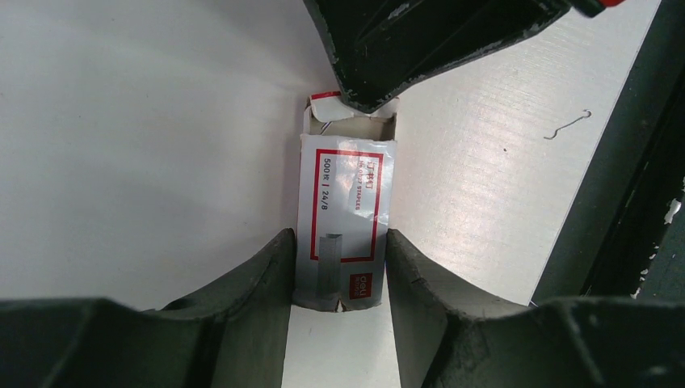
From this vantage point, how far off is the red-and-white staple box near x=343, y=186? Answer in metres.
0.131
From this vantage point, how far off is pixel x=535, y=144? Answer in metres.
0.147
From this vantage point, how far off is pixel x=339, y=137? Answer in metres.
0.128
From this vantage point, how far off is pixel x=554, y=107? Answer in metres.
0.145
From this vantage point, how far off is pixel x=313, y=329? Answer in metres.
0.158
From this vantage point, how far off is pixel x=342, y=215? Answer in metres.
0.132
